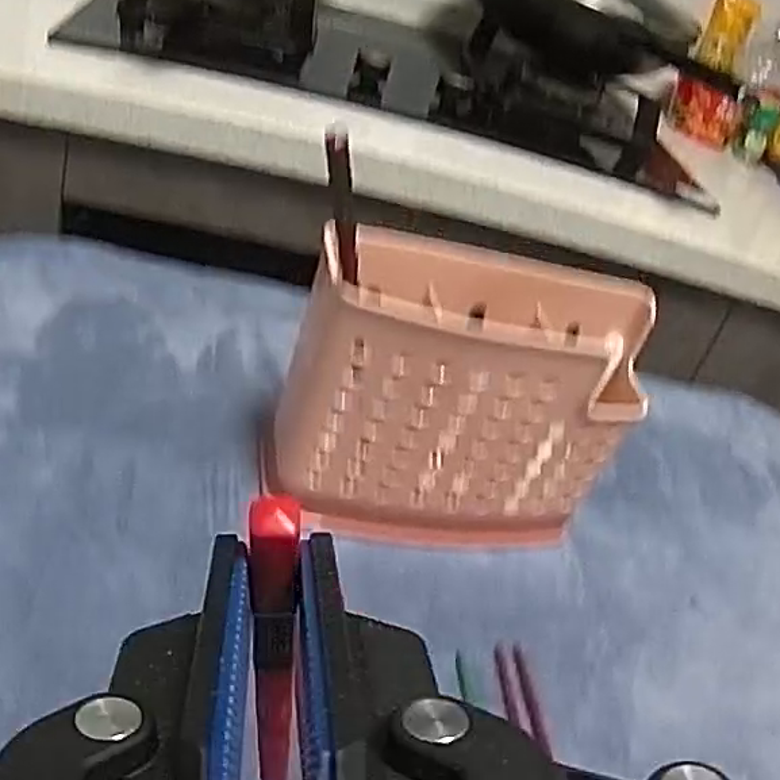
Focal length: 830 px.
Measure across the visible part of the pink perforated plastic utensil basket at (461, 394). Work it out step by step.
Actual span: about 16.1 cm
Edges: (432, 543), (493, 253)
Apparent span = sqrt((493 - 432)^2 + (543 - 253)^2) = 296 px
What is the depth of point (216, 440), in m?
0.472
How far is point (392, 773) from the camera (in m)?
0.072
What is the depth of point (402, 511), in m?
0.434
